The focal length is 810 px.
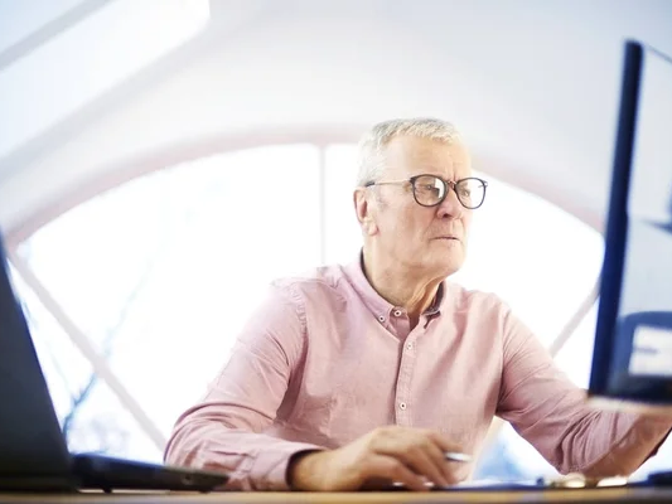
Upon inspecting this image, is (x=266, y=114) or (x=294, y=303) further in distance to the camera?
(x=266, y=114)

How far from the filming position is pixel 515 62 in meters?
3.75

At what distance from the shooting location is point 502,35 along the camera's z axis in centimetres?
368

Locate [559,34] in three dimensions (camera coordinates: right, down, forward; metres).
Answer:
(0.98, -0.96, 3.56)

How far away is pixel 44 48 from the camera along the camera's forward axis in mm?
3102

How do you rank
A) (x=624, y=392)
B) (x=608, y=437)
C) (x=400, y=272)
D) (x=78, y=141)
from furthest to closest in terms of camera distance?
(x=78, y=141) > (x=400, y=272) > (x=608, y=437) > (x=624, y=392)

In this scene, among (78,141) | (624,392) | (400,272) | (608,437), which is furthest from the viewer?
(78,141)

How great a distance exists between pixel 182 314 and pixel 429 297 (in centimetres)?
260

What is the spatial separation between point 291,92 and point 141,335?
1487 mm

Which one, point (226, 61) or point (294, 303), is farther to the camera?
point (226, 61)

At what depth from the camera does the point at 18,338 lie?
0.80 m

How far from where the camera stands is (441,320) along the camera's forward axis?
5.81ft

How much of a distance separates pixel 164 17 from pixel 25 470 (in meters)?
3.13

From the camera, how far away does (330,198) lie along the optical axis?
428 centimetres

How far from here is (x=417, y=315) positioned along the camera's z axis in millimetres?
1799

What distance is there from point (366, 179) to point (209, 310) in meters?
2.34

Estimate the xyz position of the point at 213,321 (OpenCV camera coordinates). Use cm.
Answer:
(-64, 36, 419)

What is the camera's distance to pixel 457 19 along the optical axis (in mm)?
3739

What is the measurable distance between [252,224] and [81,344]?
1.07 m

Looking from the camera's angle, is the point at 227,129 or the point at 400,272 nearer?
the point at 400,272

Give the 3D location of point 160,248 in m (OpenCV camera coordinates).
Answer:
(-0.92, -0.02, 4.22)

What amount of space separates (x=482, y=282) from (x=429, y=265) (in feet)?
8.02

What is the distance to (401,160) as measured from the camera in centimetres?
189
